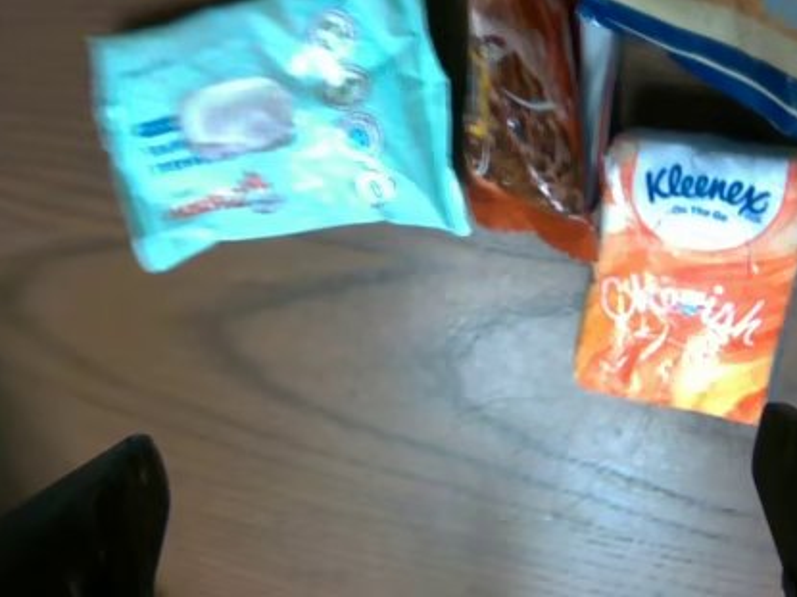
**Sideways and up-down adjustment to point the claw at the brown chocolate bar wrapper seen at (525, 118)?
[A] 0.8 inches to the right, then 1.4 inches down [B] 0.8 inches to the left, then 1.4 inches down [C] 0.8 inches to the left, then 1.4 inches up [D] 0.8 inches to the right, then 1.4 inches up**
[D]

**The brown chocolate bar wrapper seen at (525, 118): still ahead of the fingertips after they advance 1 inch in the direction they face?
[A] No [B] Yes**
[B]

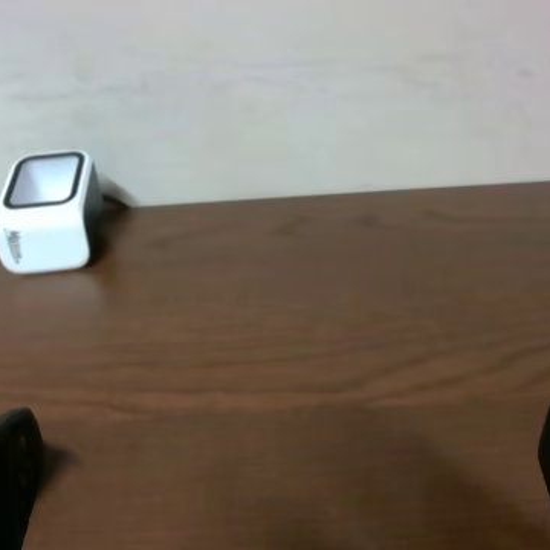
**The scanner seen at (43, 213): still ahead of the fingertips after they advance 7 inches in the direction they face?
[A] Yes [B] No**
[A]

